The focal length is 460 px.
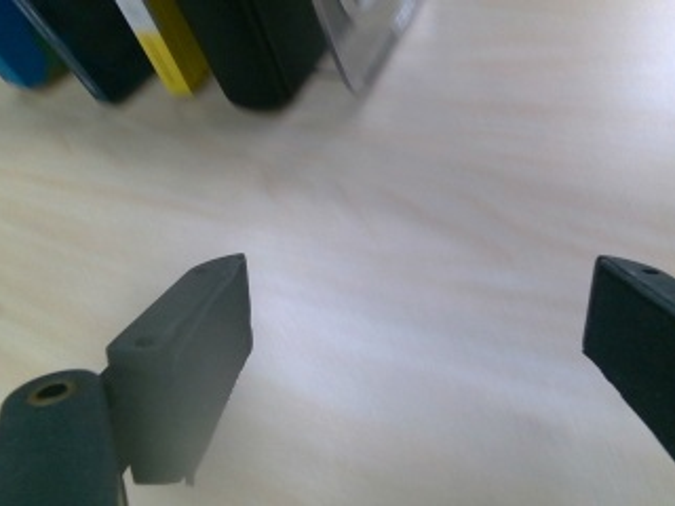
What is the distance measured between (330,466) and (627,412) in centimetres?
9.7

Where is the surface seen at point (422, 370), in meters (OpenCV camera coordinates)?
(0.030, 0.041, 0.159)

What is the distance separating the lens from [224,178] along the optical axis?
22.8 cm

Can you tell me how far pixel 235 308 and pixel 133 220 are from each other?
15.5 cm

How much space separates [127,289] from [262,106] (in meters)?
0.112

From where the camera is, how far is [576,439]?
13.7 cm

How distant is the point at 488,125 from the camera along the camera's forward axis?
0.209 m

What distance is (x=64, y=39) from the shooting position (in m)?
0.241

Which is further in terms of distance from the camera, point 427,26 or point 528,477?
point 427,26

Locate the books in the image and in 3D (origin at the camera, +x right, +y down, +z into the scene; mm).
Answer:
[174, 41], at (-83, -108, 241)

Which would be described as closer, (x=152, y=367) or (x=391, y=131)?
(x=152, y=367)

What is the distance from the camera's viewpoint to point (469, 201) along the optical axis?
19.0 centimetres

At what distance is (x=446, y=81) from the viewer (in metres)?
0.230

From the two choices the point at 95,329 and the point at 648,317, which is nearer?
the point at 648,317

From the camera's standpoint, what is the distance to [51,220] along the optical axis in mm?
238

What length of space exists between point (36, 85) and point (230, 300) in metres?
0.284

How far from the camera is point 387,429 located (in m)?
0.152

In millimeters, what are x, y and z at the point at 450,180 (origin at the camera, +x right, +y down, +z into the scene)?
(50, -32, 198)
